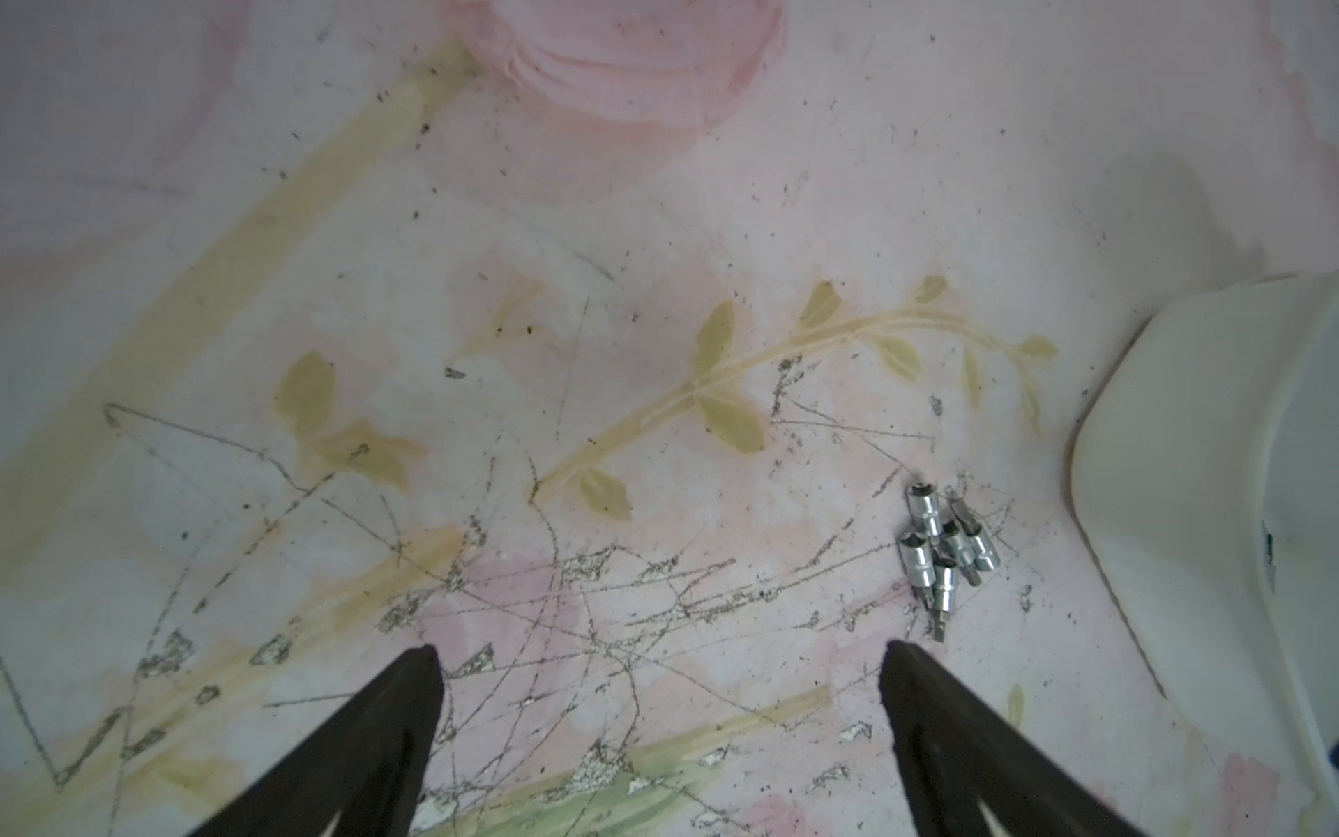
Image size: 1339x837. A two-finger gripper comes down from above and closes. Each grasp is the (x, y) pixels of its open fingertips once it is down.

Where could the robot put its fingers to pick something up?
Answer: [[893, 601], [985, 504]]

